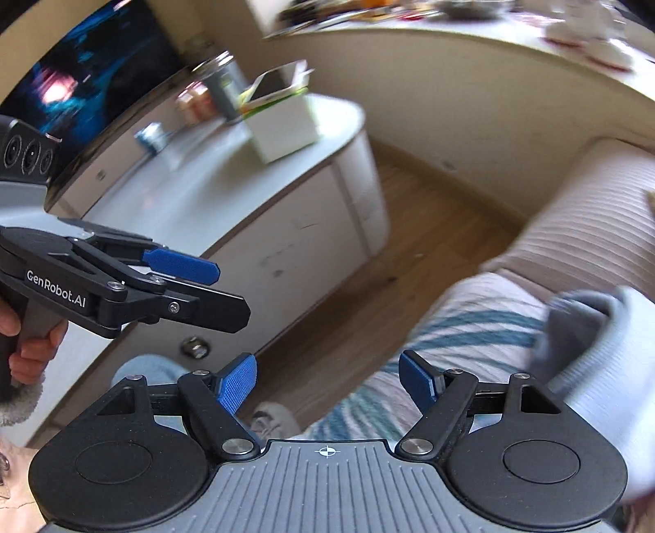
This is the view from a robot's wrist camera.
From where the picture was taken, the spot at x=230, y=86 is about 493 millimetres away.
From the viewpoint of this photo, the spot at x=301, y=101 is 359 millimetres away.
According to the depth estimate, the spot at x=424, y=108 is 699 millimetres from the camera.
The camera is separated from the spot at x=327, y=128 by 424 millimetres.
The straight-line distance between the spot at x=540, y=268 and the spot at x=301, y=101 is 361 millimetres.
